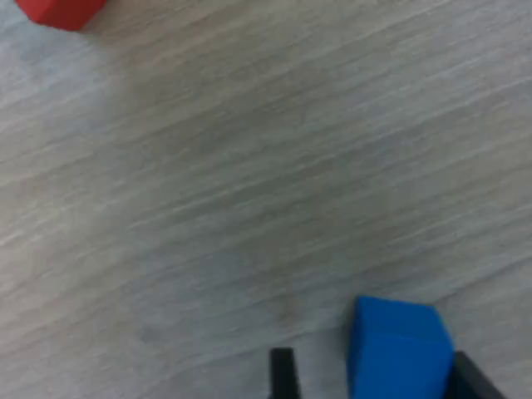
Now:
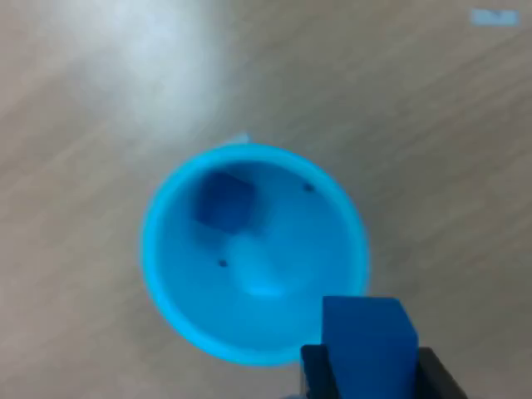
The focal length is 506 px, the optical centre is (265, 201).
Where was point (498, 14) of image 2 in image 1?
out of view
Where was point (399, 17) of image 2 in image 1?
out of view
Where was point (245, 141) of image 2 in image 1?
out of view
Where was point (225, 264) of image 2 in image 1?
out of view
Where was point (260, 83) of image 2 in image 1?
out of view
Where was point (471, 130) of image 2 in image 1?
out of view
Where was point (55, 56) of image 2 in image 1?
out of view
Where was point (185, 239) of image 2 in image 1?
out of view
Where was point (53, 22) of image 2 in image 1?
out of view
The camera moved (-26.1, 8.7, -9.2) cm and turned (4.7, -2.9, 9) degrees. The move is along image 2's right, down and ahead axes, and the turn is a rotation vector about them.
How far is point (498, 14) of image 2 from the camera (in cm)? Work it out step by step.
Match in image 1: out of view, so can't triangulate
Depth ≈ 26.7 cm
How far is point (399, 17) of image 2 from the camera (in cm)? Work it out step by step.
Match in image 1: out of view, so can't triangulate
Depth ≈ 27.1 cm
